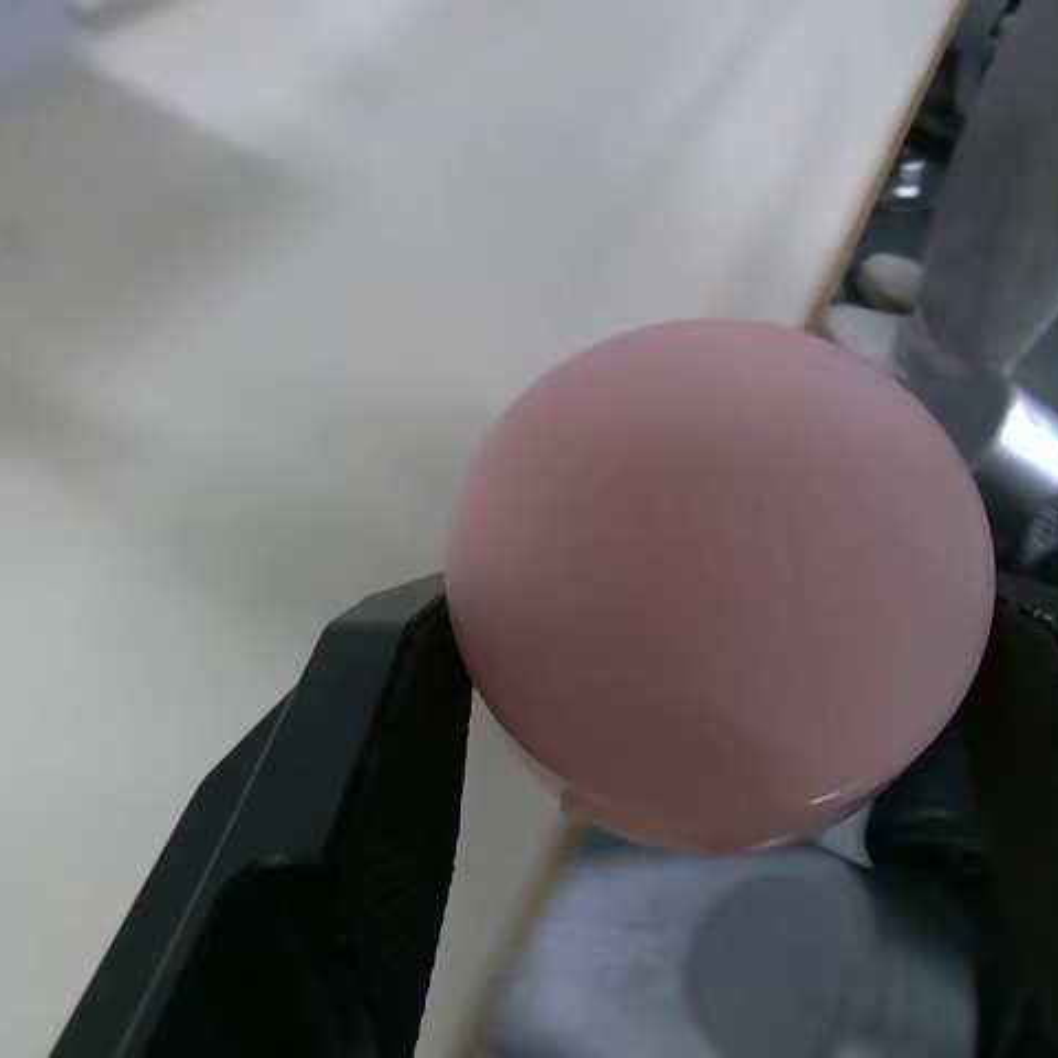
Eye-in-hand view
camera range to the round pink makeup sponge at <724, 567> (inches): 3
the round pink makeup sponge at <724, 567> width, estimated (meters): 0.05
